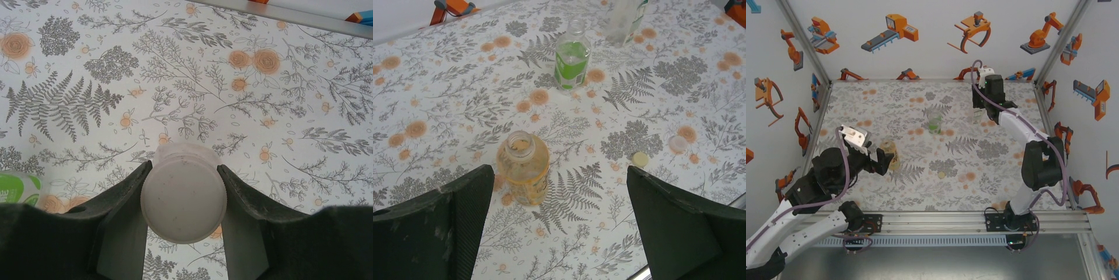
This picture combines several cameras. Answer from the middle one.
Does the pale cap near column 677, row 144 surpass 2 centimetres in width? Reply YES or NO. YES
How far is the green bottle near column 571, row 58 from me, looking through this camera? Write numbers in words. forty-two centimetres
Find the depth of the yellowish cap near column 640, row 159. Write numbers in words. forty-four centimetres
